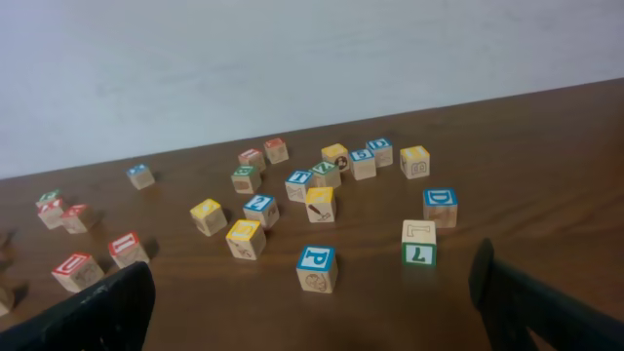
Tap the pineapple-marked cube at (x=419, y=245) on its right side, camera view. Does the pineapple-marked cube at (x=419, y=245) end up closer or farther, relative to the red-lettered cube at (x=79, y=273)? -> closer
In normalised coordinates running from -1 at the right edge to +1 at the left edge, is the pineapple-marked cube at (x=419, y=245)'s horizontal coordinate positive or negative? -> negative
Suppose the lens faces north horizontally: is the red-lettered cube at (x=79, y=273) more to the east or west of the image centre? -> west
